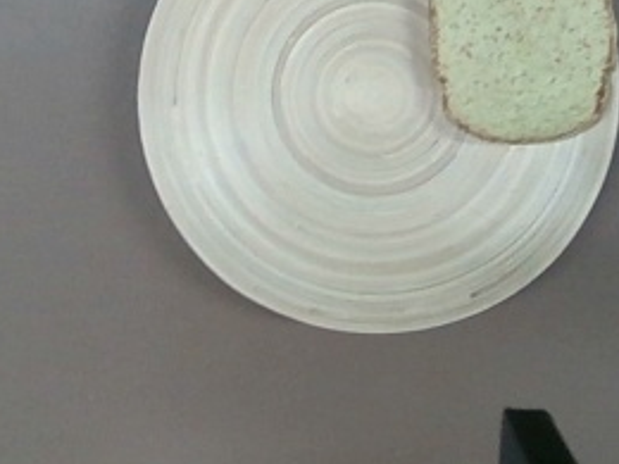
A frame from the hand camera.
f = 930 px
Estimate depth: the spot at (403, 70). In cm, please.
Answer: 60.3 cm
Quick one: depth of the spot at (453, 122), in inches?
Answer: 23.2 in
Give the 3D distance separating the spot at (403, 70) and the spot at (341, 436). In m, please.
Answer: 0.257 m
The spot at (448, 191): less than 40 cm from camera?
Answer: No
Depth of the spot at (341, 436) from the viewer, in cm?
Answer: 66.2 cm
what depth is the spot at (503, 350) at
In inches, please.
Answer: 25.7 in
